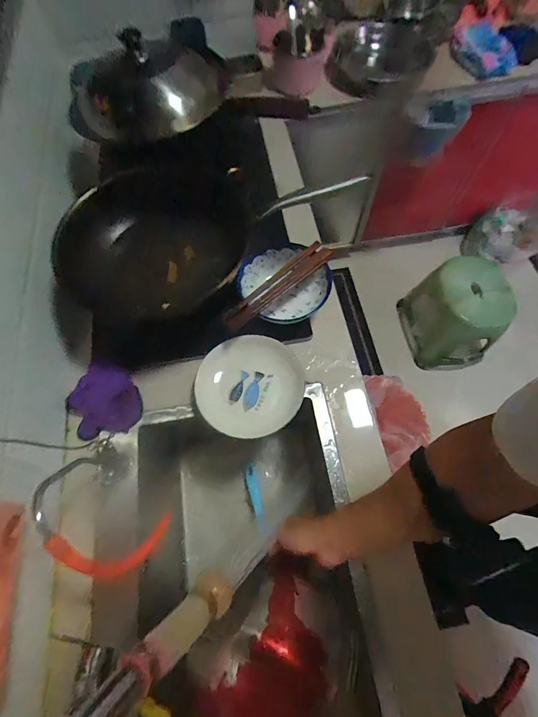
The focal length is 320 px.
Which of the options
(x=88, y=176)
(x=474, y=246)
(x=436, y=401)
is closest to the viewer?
(x=88, y=176)

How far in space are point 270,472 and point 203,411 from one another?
0.830ft

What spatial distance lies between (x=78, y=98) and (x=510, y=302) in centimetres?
136.9

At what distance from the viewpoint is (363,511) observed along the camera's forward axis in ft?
1.332

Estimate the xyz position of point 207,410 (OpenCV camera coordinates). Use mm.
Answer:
(-105, 87, 550)

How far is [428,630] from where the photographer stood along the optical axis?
893 millimetres

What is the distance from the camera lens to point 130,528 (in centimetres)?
57.7

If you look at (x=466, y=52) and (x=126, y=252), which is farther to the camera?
(x=466, y=52)

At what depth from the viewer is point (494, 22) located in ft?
3.415

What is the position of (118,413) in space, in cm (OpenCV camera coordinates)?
(-26.9, 9.9, 58.2)

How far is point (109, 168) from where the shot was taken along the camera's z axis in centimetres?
74.6

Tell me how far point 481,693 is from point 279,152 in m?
1.435

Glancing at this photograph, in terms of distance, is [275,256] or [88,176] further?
[88,176]

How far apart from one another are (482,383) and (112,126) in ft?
5.937

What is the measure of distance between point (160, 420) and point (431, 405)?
5.196ft

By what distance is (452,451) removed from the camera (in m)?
0.370

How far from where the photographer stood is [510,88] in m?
1.077

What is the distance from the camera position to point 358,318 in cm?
151.9

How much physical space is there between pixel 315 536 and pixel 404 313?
1.077 metres

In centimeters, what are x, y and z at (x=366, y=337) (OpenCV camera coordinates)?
(44.8, -9.5, 148.7)

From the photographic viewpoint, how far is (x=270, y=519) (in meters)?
0.673

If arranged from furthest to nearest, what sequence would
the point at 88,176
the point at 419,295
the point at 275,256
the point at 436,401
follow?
the point at 436,401 → the point at 419,295 → the point at 88,176 → the point at 275,256

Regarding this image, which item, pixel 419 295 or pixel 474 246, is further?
pixel 474 246
